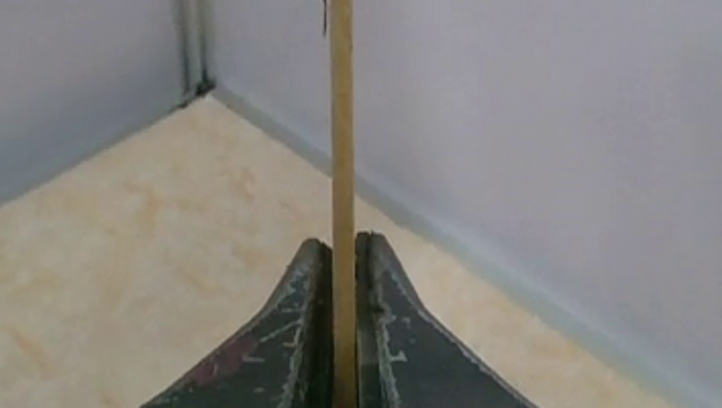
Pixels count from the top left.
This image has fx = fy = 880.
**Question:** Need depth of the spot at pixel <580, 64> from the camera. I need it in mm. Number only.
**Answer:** 658

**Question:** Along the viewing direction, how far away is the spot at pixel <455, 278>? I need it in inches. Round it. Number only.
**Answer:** 32

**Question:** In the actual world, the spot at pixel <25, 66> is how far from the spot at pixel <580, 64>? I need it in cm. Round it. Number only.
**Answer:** 51

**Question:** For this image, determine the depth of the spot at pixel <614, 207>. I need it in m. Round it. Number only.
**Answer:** 0.70

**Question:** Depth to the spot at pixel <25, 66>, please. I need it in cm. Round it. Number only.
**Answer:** 83

